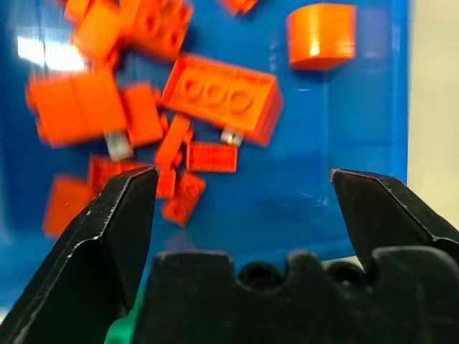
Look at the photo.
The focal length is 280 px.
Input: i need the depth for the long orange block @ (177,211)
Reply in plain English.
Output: From where the picture was taken, the long orange block @ (177,211) is about 16.5cm away.
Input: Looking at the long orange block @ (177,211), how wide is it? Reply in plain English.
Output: The real width of the long orange block @ (177,211) is roughly 1.4cm.
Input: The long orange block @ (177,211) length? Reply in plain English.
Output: The estimate for the length of the long orange block @ (177,211) is 2.9cm.
